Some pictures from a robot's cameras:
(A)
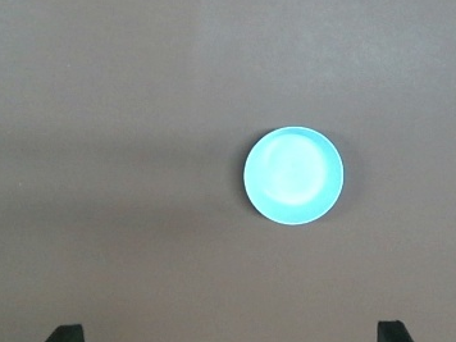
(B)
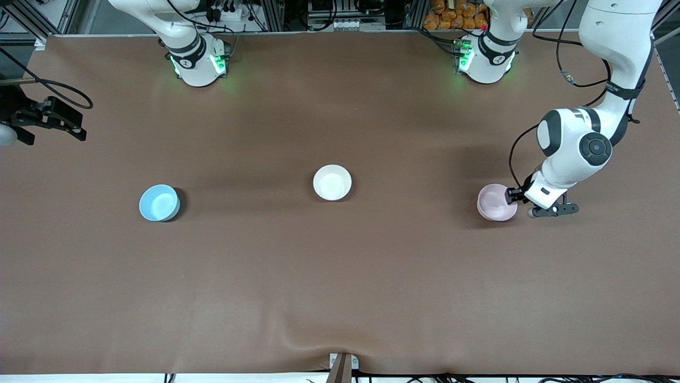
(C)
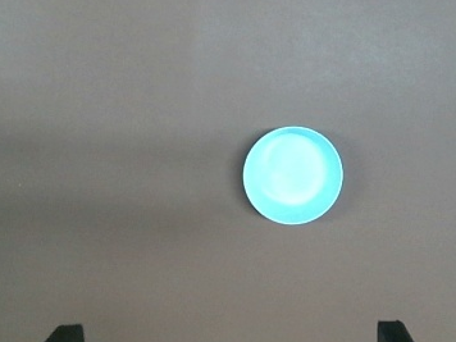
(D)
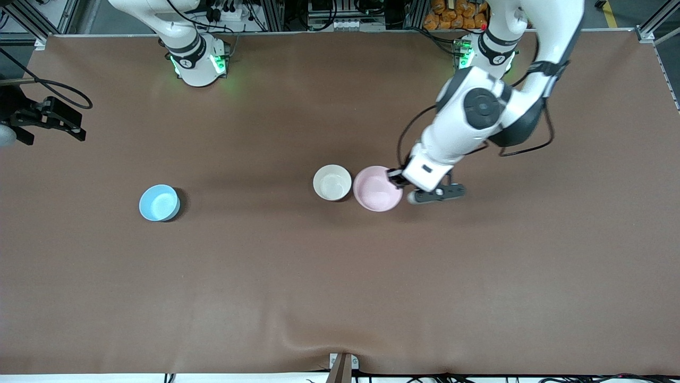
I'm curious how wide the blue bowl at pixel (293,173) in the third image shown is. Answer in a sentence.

My estimate is 125 mm.

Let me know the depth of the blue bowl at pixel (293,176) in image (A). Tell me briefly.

625 mm, roughly.

